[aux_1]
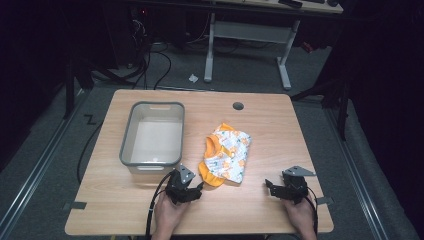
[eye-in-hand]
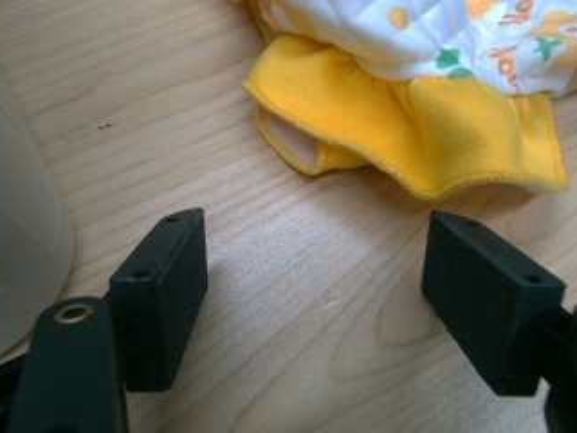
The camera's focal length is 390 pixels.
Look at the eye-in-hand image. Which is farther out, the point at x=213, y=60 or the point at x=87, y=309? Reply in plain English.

The point at x=213, y=60 lies farther out.

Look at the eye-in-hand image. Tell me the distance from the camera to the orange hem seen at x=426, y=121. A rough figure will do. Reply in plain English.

Estimated at 10 centimeters.

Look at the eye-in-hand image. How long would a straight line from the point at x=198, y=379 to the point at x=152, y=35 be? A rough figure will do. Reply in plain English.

Somewhere around 14 centimeters.

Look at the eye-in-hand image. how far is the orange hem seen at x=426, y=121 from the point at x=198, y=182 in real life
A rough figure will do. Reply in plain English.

Close to 7 centimeters.

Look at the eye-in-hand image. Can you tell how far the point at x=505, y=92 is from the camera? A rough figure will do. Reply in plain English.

12 centimeters, roughly.

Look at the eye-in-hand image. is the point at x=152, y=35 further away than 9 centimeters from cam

yes

